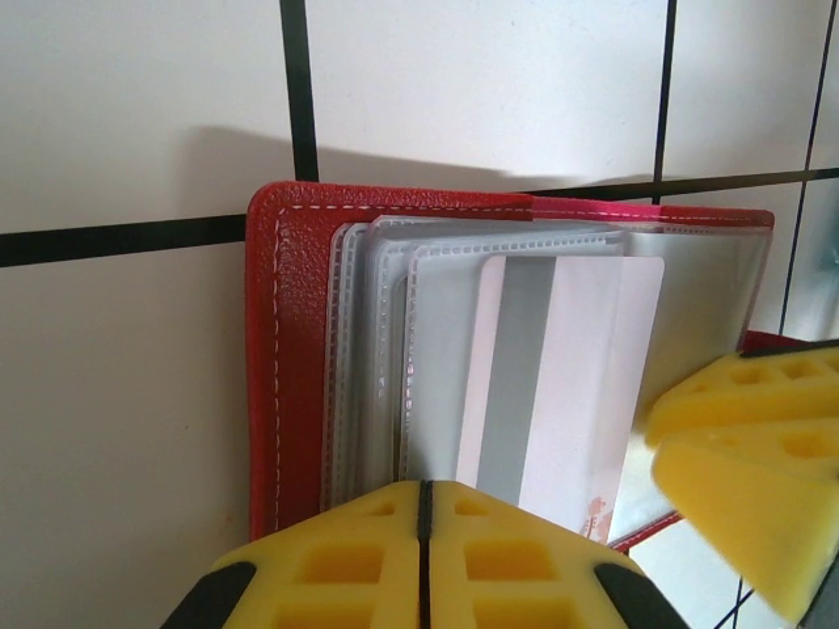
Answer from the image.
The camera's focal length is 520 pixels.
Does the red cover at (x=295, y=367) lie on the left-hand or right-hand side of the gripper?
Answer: left
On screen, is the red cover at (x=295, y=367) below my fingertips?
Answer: no
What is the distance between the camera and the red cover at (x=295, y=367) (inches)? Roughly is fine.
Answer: 3
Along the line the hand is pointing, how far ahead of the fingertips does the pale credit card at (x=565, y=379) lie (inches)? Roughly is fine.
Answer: 1
